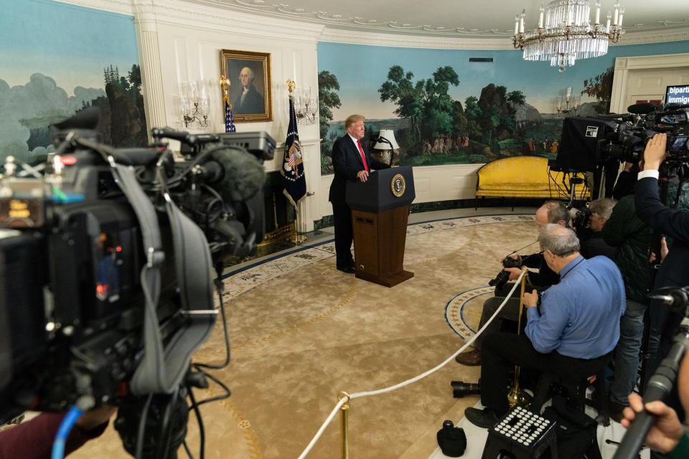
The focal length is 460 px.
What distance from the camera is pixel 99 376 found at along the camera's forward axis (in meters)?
0.92

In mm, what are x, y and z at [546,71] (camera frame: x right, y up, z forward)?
(4227, 3311, 9586)

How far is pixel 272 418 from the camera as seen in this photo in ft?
10.1

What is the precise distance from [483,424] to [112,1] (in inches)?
206

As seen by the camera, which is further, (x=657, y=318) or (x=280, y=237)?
(x=280, y=237)

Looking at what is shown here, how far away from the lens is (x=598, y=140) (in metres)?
3.42

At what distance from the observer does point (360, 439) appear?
9.43ft

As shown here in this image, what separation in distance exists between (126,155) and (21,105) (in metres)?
3.73

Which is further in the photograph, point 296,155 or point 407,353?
point 296,155

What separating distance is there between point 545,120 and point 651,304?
25.5ft

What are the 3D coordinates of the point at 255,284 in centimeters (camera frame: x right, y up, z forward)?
(-107, -66, 550)

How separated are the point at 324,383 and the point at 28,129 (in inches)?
132

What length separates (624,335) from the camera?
3.02 m

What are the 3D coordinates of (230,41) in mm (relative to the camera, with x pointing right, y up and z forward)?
(-1542, 2554, 6211)

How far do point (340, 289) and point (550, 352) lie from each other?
289 centimetres

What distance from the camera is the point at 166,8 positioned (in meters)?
5.33

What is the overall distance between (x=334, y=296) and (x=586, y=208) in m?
2.68

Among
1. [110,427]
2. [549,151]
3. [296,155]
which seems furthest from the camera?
[549,151]

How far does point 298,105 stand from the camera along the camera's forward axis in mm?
7320

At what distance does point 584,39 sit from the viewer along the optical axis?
505 cm

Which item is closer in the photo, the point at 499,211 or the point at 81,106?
the point at 81,106

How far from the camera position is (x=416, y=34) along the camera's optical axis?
8.79 metres

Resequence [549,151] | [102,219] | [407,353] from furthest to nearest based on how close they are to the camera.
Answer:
[549,151], [407,353], [102,219]
